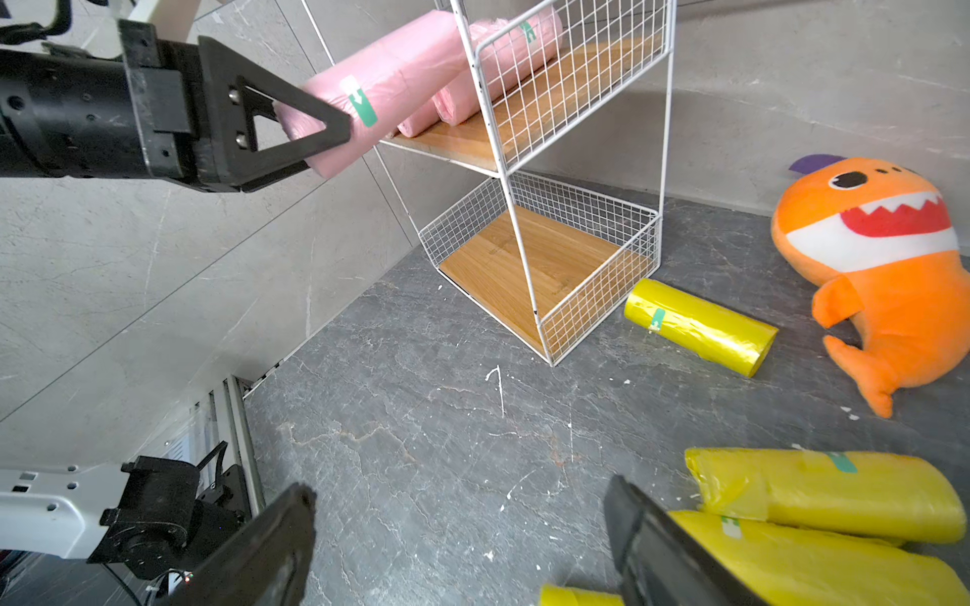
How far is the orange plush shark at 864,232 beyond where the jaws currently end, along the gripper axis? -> About 23.2 cm
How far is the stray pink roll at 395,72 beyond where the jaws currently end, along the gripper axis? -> About 20.1 cm
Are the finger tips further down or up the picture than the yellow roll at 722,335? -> Down
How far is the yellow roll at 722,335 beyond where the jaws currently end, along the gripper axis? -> About 21.8 cm
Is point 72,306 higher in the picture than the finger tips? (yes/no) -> Yes
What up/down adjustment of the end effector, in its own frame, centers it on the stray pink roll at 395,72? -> 11.5 cm up
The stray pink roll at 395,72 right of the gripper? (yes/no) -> No
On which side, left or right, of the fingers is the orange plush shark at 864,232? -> Right
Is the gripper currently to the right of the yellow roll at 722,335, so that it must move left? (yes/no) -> No
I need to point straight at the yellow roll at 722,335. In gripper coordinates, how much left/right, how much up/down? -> 24.3 cm right; 8.3 cm down
